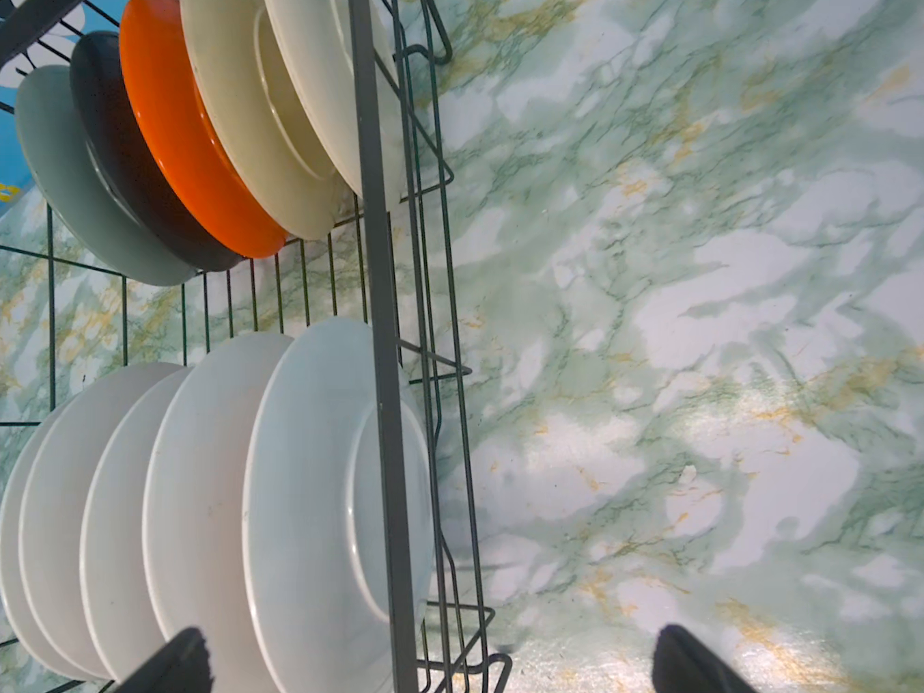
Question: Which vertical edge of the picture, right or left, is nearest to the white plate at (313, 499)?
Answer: Left.

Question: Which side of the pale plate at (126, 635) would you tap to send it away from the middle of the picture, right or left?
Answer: Right.

